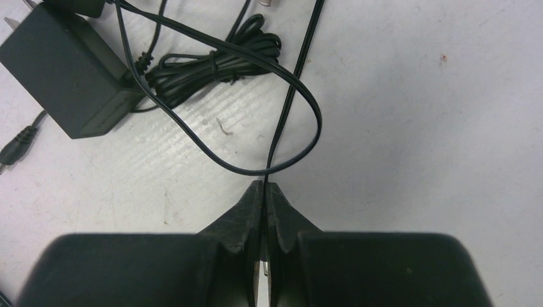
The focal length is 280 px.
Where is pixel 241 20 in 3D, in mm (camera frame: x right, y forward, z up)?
(-13, 130, 62)

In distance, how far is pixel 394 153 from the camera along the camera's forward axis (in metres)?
0.143

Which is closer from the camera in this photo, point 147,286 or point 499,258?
point 147,286

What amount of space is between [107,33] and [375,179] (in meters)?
0.156

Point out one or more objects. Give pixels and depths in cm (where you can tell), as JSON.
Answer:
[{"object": "plug", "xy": [13, 152], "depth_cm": 15.2}, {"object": "thin black cable", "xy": [298, 74]}]

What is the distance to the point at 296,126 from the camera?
14.3 centimetres

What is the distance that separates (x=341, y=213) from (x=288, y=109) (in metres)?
0.064

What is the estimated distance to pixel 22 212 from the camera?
0.166 m

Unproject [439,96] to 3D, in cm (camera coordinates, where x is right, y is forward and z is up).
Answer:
(8.3, 13.5, 2.8)

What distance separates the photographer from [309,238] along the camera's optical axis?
3.3 cm

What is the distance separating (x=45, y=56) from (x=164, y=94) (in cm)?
5.0

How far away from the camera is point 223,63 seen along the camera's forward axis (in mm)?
126

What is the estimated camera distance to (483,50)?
12.9 centimetres

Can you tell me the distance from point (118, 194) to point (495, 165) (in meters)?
0.204

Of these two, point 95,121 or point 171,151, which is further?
point 171,151

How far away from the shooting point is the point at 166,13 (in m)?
0.134

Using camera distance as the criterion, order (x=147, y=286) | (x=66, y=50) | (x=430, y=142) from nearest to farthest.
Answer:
(x=147, y=286) → (x=66, y=50) → (x=430, y=142)

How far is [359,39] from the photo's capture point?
13.2 cm
